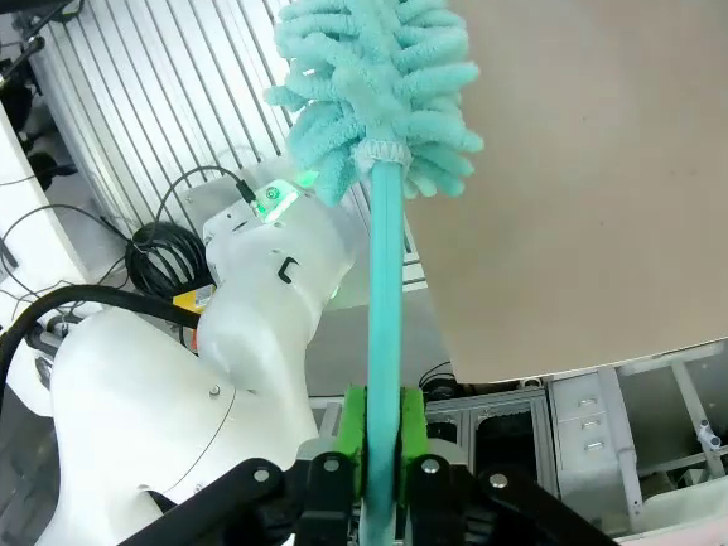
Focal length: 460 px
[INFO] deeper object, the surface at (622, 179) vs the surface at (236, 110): The surface at (236, 110).
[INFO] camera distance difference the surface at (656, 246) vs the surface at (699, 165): 5 cm.
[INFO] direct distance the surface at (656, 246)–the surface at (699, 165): 9 cm.
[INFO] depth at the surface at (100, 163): 54 cm.
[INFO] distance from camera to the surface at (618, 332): 44 cm.
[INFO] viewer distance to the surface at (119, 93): 48 cm.
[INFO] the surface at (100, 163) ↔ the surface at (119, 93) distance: 11 cm.
